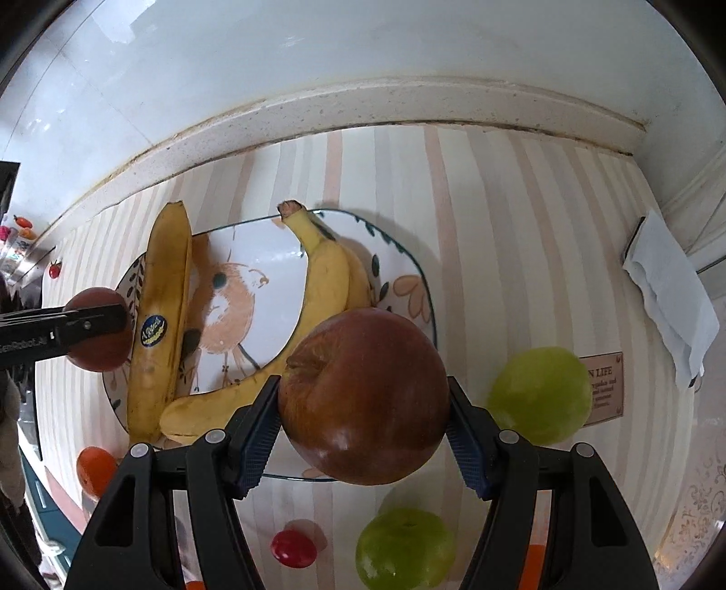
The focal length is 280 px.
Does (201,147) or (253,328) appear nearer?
(253,328)

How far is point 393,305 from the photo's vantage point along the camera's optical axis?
14.9 centimetres

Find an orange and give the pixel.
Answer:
[93,470]

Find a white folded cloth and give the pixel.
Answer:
[672,295]

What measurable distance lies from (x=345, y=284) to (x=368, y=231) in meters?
0.042

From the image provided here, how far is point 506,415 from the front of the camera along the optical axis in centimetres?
12.0

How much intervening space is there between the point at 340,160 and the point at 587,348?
230mm

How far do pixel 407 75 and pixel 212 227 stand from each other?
207 mm

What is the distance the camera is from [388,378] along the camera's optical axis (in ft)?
0.263

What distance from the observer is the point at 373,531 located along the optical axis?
116mm

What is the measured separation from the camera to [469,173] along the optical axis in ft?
0.608

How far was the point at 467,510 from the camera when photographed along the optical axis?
134 millimetres

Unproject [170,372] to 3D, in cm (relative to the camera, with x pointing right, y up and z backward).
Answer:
(-12.8, -4.1, -15.3)

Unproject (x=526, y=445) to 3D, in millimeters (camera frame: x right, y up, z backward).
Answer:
(47, -39, -64)

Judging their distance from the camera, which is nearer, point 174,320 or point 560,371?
point 560,371

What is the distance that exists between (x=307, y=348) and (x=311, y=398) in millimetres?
19

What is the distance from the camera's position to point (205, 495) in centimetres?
4.6

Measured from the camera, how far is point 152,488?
47mm

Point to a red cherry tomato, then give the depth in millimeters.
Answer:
(294, 548), 127 millimeters

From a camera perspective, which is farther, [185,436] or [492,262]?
[492,262]
